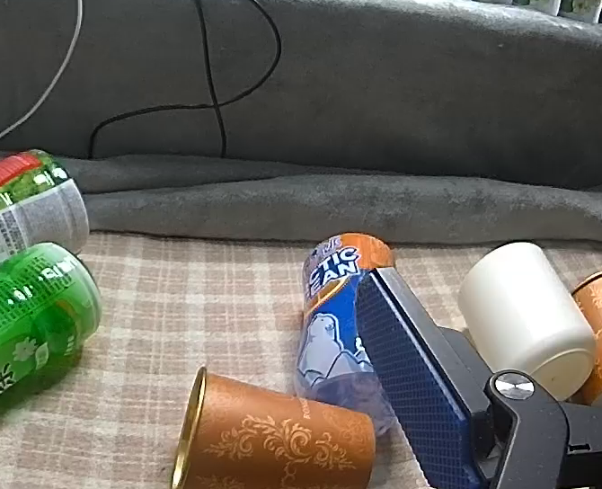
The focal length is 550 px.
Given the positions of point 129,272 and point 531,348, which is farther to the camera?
point 129,272

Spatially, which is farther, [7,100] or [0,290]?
[7,100]

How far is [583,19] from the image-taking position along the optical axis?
586 millimetres

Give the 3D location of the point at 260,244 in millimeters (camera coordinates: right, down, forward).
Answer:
(-33, 0, 453)

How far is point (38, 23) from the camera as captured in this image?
1.190 feet

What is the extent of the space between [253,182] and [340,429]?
0.807ft

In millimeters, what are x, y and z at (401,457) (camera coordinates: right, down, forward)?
(61, 122, 296)

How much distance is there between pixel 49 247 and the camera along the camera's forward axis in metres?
0.296

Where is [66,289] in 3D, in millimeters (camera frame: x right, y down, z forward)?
(-125, 28, 283)

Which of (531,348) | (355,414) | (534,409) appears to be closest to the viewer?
(534,409)

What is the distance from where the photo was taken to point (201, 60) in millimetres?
405

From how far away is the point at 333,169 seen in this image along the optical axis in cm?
47.8

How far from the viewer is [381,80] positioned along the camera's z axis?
44.5 centimetres

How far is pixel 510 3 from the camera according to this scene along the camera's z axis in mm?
565

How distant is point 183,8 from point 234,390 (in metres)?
0.285

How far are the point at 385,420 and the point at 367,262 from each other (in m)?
0.101

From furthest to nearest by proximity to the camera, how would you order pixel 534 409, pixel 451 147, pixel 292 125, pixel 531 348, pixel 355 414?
pixel 451 147, pixel 292 125, pixel 531 348, pixel 355 414, pixel 534 409

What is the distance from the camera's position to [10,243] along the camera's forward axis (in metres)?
0.305

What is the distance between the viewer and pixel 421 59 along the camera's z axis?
44.2cm

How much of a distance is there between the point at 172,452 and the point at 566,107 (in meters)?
0.463

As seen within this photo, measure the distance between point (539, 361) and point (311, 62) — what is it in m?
0.281

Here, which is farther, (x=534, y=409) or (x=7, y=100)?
(x=7, y=100)

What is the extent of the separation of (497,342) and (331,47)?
255 millimetres
